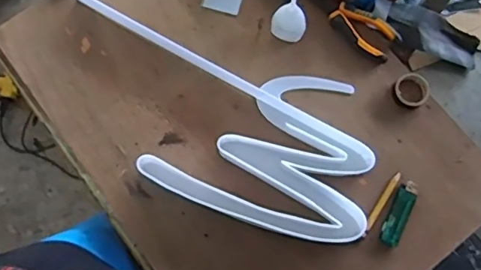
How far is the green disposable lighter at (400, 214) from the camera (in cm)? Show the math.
Endpoints: (412, 182), (385, 246)
Actual size: about 8.6 cm
Size in pixels = sqrt((412 - 385)^2 + (246 - 182)^2) = 69 px
Focal length: about 530 px
Distance = focal length * actual size / size in pixels = 530 * 8.6 / 69 = 66.1 cm
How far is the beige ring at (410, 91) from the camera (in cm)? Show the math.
Endpoints: (392, 91), (429, 91)
Actual size: about 4.9 cm
Size in pixels = 429 - 392 = 37 px
Distance = focal length * actual size / size in pixels = 530 * 4.9 / 37 = 70.2 cm
